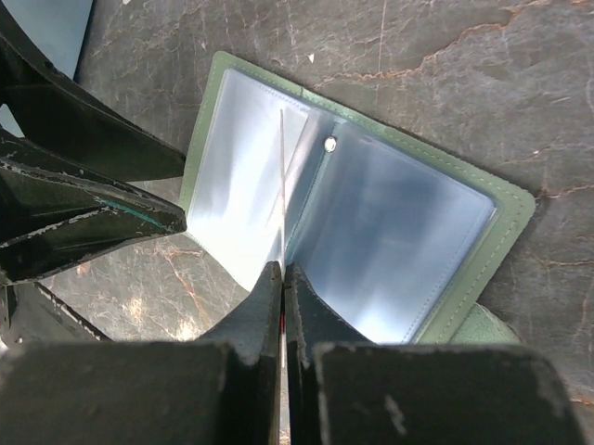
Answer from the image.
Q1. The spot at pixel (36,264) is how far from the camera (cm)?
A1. 17.8 cm

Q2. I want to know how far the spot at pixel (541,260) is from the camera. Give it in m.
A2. 0.132 m

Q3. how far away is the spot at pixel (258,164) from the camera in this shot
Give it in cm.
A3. 19.3 cm

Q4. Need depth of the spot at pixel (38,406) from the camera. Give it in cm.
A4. 3.1 cm

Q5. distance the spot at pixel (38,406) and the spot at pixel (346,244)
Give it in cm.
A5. 14.7 cm

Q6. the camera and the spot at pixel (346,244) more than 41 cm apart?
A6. No

